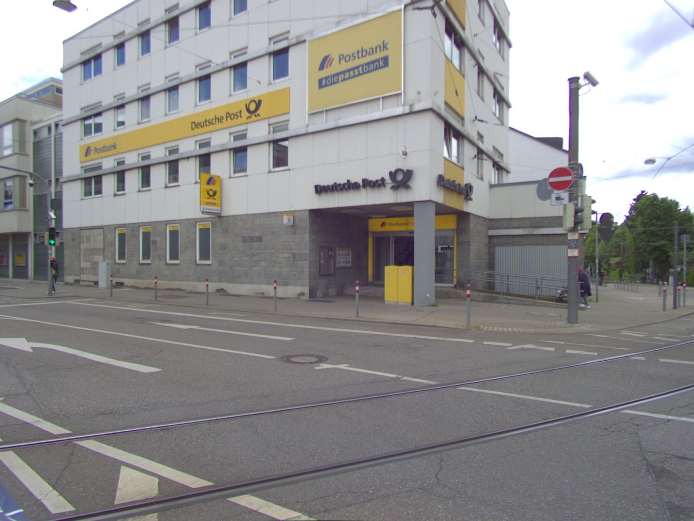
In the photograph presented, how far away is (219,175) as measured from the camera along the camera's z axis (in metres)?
19.2

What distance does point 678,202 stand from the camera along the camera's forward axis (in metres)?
79.0

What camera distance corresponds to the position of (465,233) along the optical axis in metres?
18.4

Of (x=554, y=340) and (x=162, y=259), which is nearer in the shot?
(x=554, y=340)

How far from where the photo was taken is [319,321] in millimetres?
11424

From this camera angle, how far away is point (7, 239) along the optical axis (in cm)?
3315

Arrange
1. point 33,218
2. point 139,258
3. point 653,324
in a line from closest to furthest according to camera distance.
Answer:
point 653,324 → point 139,258 → point 33,218

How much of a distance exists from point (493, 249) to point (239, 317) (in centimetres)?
1356

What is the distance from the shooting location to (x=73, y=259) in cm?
2602

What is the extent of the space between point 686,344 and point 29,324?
1424 centimetres

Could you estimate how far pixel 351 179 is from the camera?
15.6 meters

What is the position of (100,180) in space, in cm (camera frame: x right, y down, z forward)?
(-1658, -521, 2820)

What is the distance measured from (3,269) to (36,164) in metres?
9.44

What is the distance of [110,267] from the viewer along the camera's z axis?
23691mm

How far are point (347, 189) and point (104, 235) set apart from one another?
16371 mm

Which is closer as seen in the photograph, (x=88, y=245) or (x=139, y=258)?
(x=139, y=258)

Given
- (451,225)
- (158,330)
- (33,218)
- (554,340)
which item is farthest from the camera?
(33,218)

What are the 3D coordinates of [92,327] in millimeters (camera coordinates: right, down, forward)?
(-5977, 1519, 9844)

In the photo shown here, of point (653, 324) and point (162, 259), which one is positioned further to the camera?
point (162, 259)

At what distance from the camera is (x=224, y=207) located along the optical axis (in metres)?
19.0

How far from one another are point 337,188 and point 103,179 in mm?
16031

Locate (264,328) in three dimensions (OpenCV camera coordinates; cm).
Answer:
(-196, 155, 1017)

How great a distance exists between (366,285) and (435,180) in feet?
24.4
